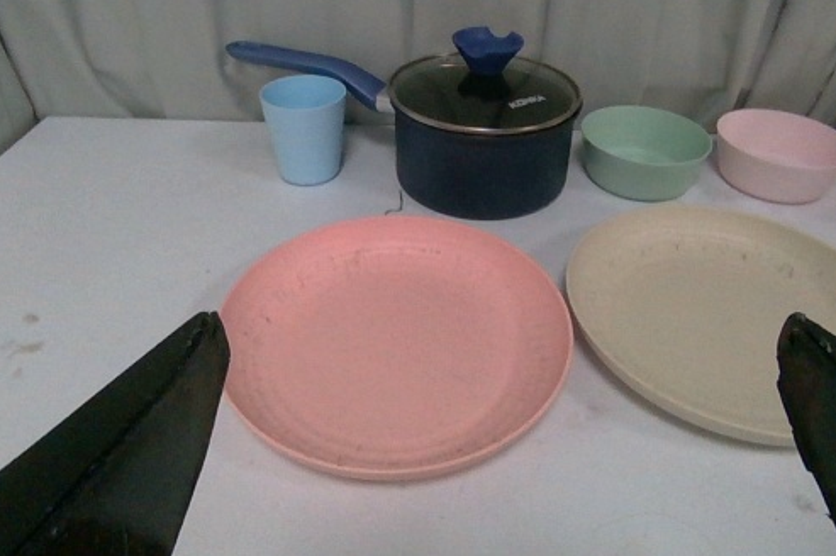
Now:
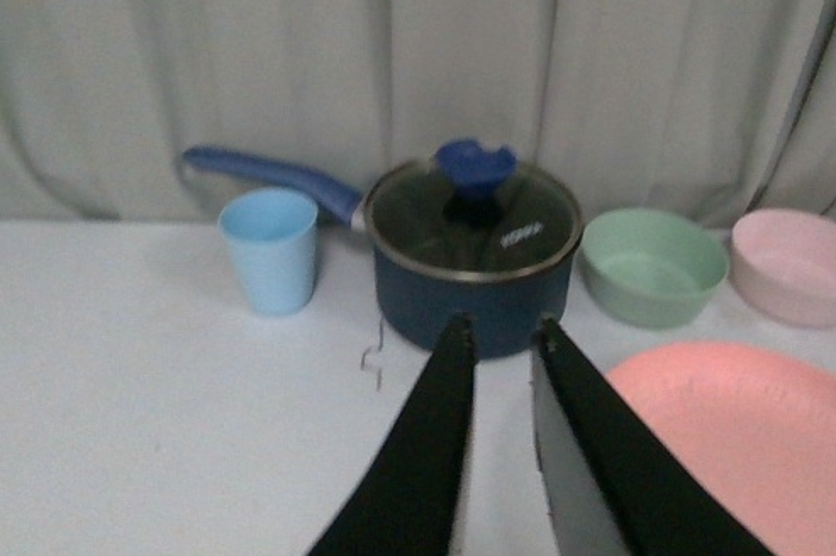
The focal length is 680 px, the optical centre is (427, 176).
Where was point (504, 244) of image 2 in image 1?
[511, 106]
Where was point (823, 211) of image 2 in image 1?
[803, 113]
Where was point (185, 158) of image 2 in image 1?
[228, 51]
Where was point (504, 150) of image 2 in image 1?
[513, 33]
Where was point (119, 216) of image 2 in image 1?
[164, 114]
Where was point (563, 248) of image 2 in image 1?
[563, 114]
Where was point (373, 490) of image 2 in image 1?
on the gripper
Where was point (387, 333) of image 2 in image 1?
[406, 199]
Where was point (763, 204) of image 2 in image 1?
[748, 105]
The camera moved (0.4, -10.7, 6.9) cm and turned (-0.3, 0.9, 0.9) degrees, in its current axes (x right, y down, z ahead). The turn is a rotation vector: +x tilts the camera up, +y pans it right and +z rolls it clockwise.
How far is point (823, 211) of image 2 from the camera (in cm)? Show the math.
Same point in image 1: (803, 113)
Lens distortion: small
Corrected for the turn = (803, 113) rotated by (0.3, -0.9, -0.9) degrees = (788, 104)
Parallax in y = 104 − 211 = -107 px
Pixels from centre = 104 − 176 = -72 px
Depth = (focal length × move down − pixels from centre × move ahead) / parallax = (680 × (-10.7) − (-72) × 6.9) / (-107) = (-7276 − (-496.8)) / (-107) = -6779.2 / (-107) = 63.4 cm
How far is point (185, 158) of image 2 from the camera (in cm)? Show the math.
Same point in image 1: (228, 51)
Lens distortion: small
Corrected for the turn = (228, 51) rotated by (0.3, -0.9, -0.9) degrees = (214, 50)
Parallax in y = 50 − 158 = -108 px
Pixels from centre = 50 − 176 = -126 px
Depth = (focal length × move down − pixels from centre × move ahead) / parallax = (680 × (-10.7) − (-126) × 6.9) / (-108) = (-7276 − (-869.4)) / (-108) = -6406.6 / (-108) = 59.3 cm
